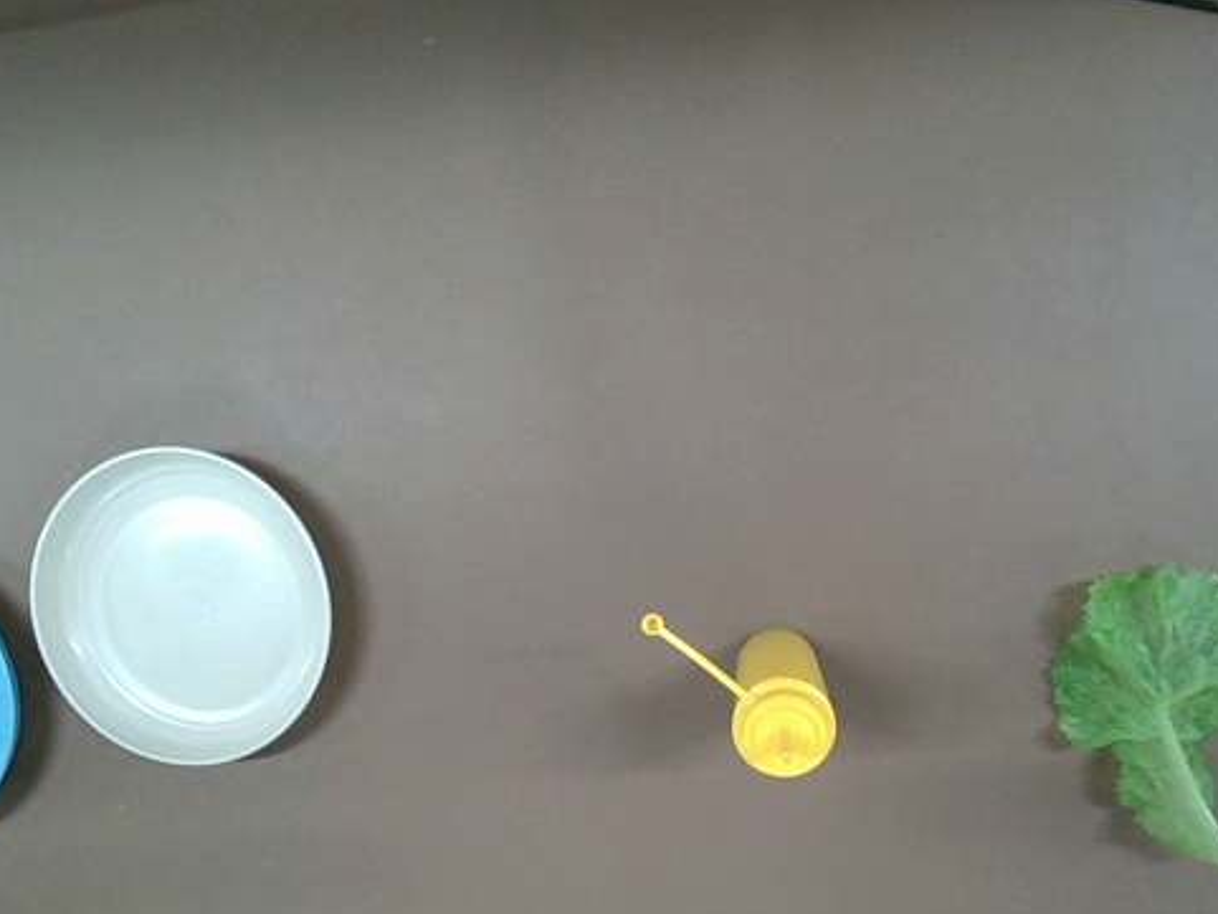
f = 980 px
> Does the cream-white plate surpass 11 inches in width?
nope
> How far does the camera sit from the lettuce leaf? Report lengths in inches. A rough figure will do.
approximately 21 inches
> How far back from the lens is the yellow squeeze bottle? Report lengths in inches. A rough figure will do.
approximately 17 inches
